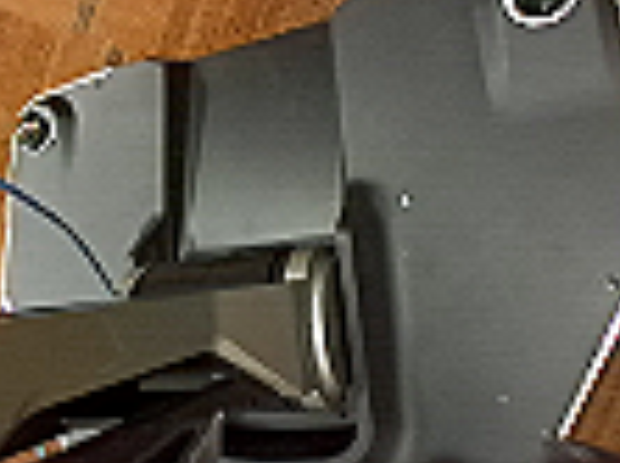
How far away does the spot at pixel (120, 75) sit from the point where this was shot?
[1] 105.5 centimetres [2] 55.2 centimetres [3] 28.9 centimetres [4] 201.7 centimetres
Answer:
[2] 55.2 centimetres
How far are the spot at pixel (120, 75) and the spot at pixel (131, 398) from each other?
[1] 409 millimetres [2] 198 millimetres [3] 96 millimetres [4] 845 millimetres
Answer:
[1] 409 millimetres
